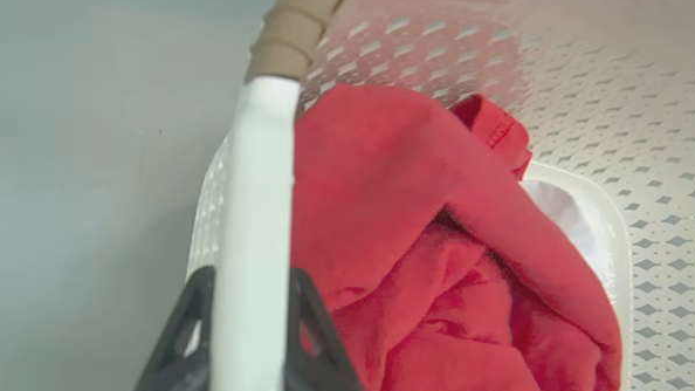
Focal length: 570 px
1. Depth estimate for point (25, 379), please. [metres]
Looking through the camera, point (25, 379) is about 0.213 m away.
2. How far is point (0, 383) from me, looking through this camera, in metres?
Along the camera's viewing axis, point (0, 383) is 0.209 m out.
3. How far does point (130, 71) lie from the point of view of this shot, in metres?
The camera is separated from point (130, 71) by 0.251 m.
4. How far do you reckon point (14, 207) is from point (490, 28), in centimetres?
Point (14, 207) and point (490, 28) sit about 19.7 cm from each other.
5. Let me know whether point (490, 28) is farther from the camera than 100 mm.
yes
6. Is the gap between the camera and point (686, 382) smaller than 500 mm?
yes
